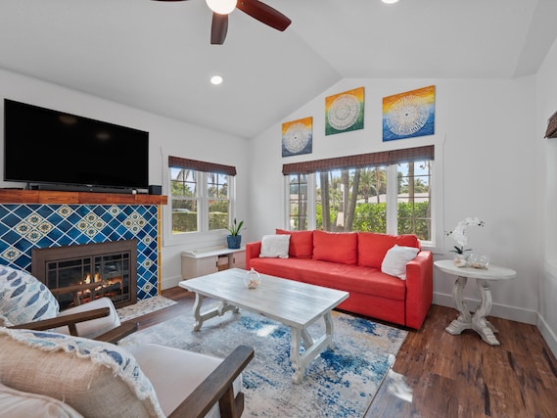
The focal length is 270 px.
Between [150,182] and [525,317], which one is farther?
[150,182]

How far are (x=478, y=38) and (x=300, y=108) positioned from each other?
2607 mm

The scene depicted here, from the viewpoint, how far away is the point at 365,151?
3.91 meters

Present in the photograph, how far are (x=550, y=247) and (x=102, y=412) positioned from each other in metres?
3.49

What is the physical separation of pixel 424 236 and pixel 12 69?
495 cm

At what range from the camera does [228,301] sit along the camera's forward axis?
7.40 feet

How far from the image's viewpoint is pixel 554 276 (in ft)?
7.76

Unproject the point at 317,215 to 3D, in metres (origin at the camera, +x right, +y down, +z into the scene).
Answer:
(0.65, 0.11, 4.58)

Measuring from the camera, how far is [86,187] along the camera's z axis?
9.96 feet

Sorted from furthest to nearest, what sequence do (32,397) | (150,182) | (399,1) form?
(150,182) → (399,1) → (32,397)

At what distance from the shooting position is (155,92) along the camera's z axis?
345cm

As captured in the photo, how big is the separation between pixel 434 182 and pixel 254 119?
2.91 meters

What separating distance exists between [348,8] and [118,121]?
2.97m

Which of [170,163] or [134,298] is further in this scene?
[170,163]

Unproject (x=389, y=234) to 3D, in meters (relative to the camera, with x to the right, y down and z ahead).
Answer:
(1.52, 0.35, 3.76)

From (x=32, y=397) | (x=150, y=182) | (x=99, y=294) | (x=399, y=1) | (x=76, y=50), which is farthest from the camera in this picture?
(x=150, y=182)

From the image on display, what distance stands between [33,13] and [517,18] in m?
3.79

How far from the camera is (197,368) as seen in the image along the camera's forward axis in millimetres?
1355

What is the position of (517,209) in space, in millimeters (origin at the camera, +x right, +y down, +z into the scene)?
(2540, -1, 2935)

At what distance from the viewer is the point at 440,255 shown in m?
3.37

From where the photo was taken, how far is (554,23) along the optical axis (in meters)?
2.04

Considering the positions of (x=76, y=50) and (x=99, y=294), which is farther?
(x=99, y=294)

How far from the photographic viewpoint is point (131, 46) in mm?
2697
